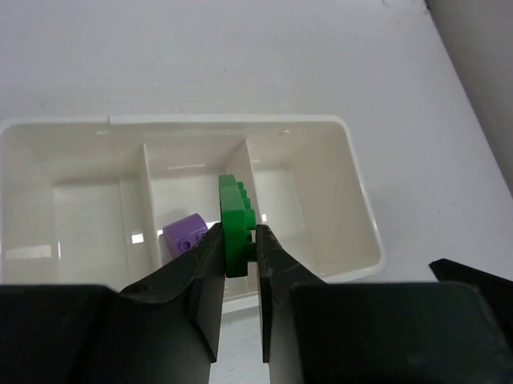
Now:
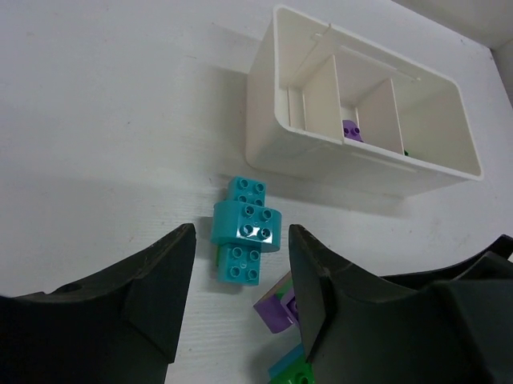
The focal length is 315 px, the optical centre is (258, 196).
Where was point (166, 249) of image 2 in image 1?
on the gripper
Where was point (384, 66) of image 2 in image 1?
[227, 133]
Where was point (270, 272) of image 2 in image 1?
out of view
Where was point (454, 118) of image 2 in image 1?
[344, 172]
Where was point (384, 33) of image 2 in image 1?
[269, 31]
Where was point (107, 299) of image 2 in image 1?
on the gripper
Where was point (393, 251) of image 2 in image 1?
hidden
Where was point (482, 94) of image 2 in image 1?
[415, 70]
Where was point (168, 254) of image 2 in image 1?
on the gripper
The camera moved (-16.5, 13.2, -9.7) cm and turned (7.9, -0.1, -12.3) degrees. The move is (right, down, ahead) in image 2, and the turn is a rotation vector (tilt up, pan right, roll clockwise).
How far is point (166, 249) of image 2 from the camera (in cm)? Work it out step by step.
In image 1: it moves with the camera, so can't triangulate
Depth: about 10.8 cm
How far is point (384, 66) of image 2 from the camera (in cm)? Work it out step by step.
In image 1: (227, 133)
Lens distortion: small
Corrected for the turn = (227, 133) rotated by (-7.9, 0.1, 12.3) degrees = (237, 172)
Parallax in x = 237 - 384 = -147 px
Pixels from centre = 237 - 258 = -21 px
Depth = (focal length * move right - pixels from centre * move ahead) / parallax = (315 * (-16.5) - (-21) * (-9.7)) / (-147) = (-5197.5 - 203.7) / (-147) = -5401.2 / (-147) = 36.7 cm
